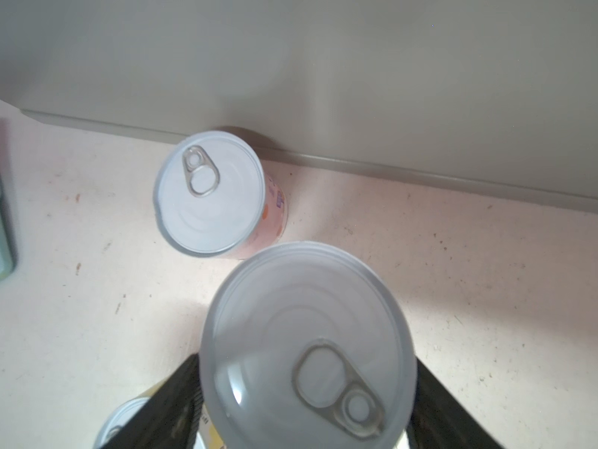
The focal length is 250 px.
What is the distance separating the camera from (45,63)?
0.15m

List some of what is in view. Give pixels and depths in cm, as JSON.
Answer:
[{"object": "short pale can", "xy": [307, 341], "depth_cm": 8.7}, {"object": "pink can", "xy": [210, 195], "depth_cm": 15.7}]

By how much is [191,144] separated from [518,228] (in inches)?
9.18

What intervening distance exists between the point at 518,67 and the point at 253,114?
0.12 meters

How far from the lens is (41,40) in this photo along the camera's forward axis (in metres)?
0.13

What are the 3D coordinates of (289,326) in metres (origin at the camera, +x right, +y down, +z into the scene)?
(-0.004, 0.034, 0.089)

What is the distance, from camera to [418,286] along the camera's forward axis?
7.25 inches

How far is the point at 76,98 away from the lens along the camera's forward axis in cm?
18.6

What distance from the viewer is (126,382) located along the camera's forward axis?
0.699 ft

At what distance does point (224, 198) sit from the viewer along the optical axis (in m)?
0.15

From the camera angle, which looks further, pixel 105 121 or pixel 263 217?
pixel 105 121

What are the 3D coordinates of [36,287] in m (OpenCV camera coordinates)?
(-0.250, 0.056, 0.241)

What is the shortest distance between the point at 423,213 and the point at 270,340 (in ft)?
0.50

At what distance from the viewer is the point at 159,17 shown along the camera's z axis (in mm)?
95

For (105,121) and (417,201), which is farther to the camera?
(105,121)

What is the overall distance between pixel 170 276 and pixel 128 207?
0.250 feet

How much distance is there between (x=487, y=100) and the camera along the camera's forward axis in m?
0.10

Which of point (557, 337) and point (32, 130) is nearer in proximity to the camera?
point (557, 337)
